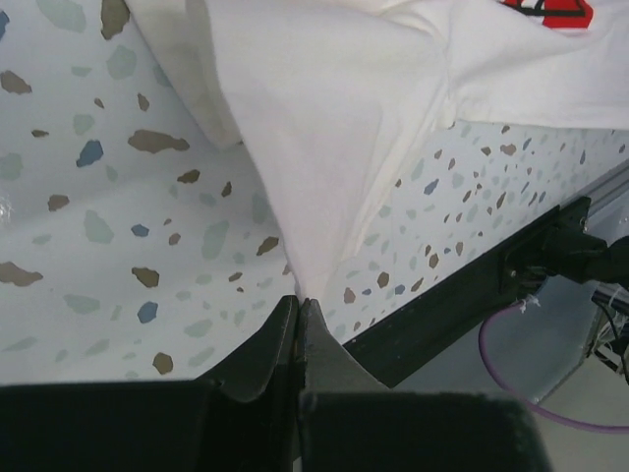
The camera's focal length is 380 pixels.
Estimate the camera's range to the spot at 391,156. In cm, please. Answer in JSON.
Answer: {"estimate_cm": 28.9}
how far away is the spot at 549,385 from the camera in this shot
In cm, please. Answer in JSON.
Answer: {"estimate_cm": 85.0}
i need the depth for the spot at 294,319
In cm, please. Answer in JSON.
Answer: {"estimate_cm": 11.6}
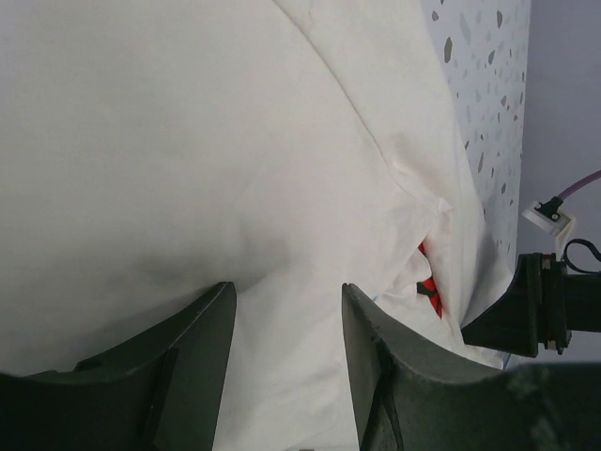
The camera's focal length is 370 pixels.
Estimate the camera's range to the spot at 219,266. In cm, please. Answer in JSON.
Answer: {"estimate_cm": 15.1}
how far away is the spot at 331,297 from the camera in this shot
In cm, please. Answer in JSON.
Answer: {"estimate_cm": 20.8}
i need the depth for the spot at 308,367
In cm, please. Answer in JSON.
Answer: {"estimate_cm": 19.6}
